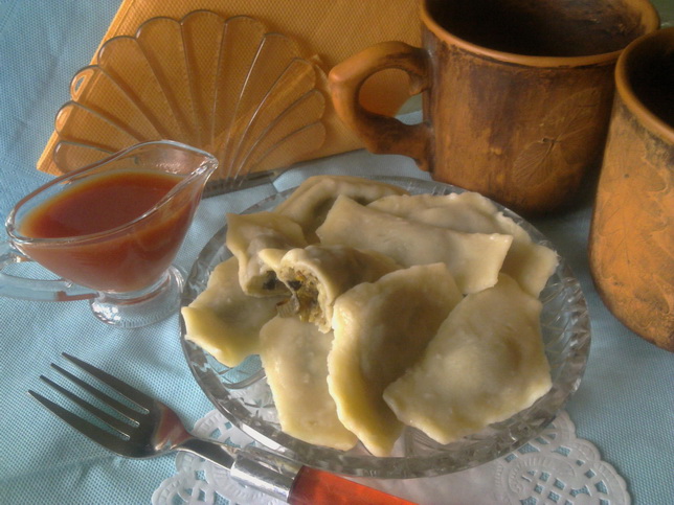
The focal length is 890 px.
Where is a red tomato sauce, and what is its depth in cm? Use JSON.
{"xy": [109, 229], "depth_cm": 42.3}
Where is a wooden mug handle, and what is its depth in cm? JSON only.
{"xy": [379, 123], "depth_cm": 47.6}
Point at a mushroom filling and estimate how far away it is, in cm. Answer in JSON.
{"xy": [302, 299], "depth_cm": 39.5}
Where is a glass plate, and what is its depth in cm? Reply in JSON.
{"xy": [412, 443], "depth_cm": 37.1}
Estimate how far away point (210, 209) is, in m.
0.518
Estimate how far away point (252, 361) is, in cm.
40.8
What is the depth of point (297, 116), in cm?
53.4
